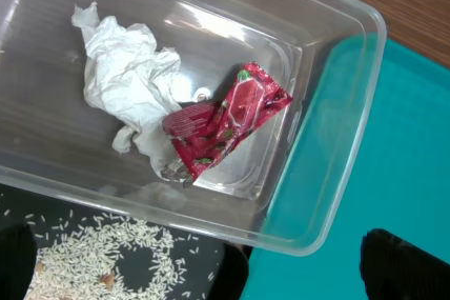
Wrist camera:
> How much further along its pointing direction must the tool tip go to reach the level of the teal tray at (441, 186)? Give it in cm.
24.3
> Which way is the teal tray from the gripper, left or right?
right
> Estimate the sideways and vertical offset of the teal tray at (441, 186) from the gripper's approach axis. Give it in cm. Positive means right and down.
[27.4, 16.4]
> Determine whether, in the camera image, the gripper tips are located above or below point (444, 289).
above
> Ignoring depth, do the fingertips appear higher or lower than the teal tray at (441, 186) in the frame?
lower
